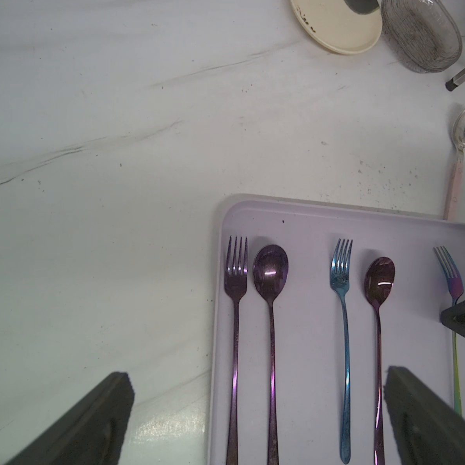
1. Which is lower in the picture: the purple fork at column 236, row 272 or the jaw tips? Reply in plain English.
The jaw tips are lower in the picture.
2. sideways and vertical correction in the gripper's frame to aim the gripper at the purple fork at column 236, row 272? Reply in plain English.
Go 0.3cm left and 6.8cm down.
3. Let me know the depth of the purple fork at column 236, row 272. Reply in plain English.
26.6cm or so.
